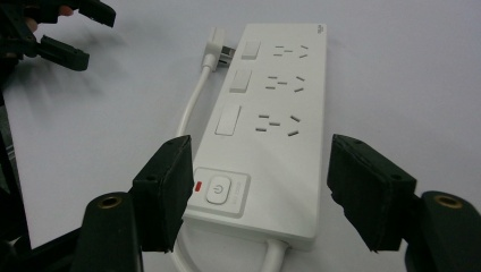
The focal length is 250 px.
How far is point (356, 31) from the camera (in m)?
0.28
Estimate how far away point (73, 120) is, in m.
0.25
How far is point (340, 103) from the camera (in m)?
0.22
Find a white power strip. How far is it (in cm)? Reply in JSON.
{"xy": [254, 201], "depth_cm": 15.0}
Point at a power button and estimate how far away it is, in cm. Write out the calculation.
Location: (218, 190)
Edges: (214, 203), (223, 175)
Apparent size = sqrt((223 - 214)^2 + (203 - 175)^2) = 29 px
Physical size ≈ 1.9 cm
Distance from the camera = focal length * physical size / apparent size = 250 * 1.9 / 29 = 16.4 cm
